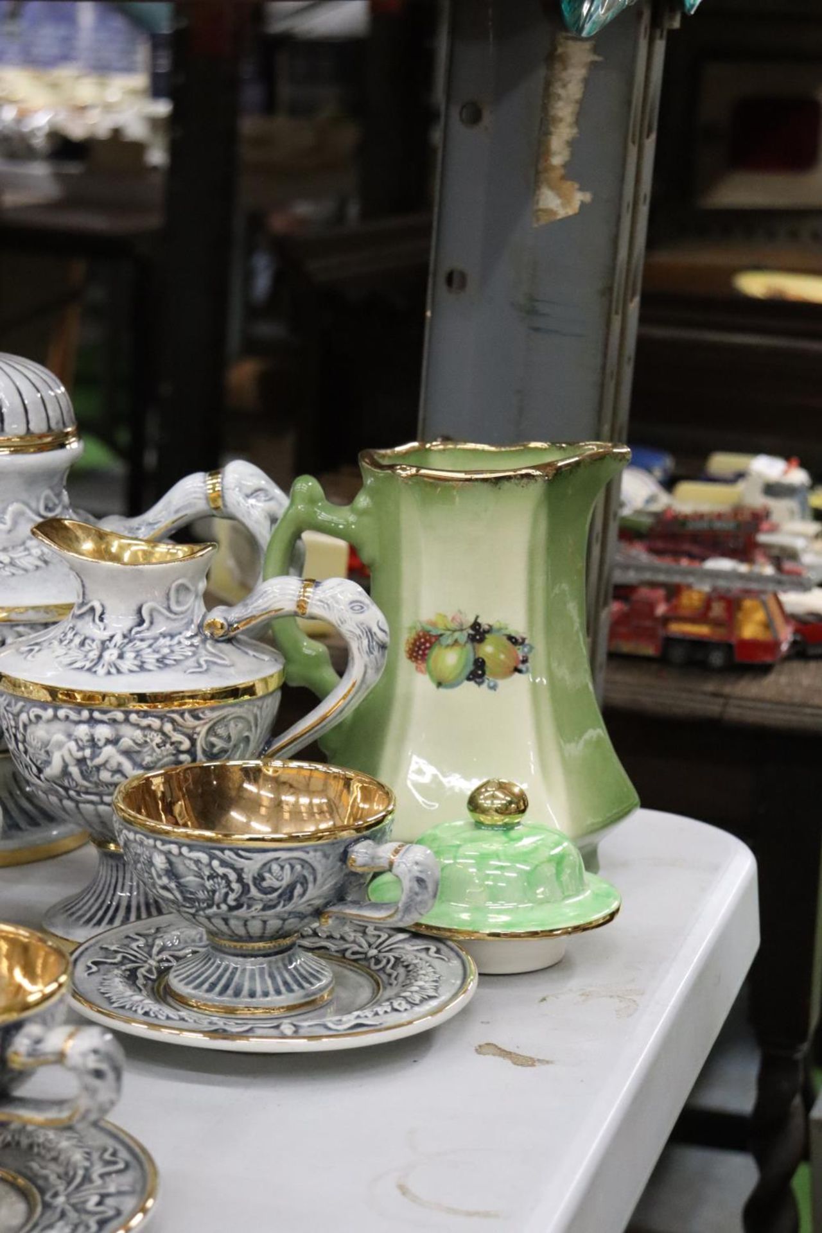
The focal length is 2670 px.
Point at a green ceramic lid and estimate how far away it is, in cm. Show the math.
Location: (507, 873)
Endpoints: (383, 873), (618, 900)
Span in pixels = sqrt((618 - 383)^2 + (900 - 873)^2) = 237 px
Actual span: about 9.4 cm
Depth = focal length * actual span / span in pixels = 2670 * 9.4 / 237 = 105.9 cm
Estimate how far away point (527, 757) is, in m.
1.126
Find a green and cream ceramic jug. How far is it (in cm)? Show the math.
Location: (473, 630)
Endpoints: (437, 442), (548, 822)
Span in pixels = sqrt((548 - 437)^2 + (822 - 442)^2) = 396 px
Actual span: about 16.8 cm
Depth = focal length * actual span / span in pixels = 2670 * 16.8 / 396 = 113.3 cm
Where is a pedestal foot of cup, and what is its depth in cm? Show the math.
Location: (252, 980)
Endpoints: (167, 982), (333, 979)
Span in pixels = sqrt((333 - 167)^2 + (982 - 979)^2) = 166 px
Actual span: about 6.2 cm
Depth = focal length * actual span / span in pixels = 2670 * 6.2 / 166 = 99.7 cm
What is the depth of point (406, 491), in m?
1.119
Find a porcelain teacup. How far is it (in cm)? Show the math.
Location: (264, 871)
Endpoints: (123, 853), (437, 891)
Span in pixels = sqrt((437 - 123)^2 + (891 - 853)^2) = 316 px
Actual span: about 11.7 cm
Depth = focal length * actual span / span in pixels = 2670 * 11.7 / 316 = 98.9 cm
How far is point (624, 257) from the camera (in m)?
1.269
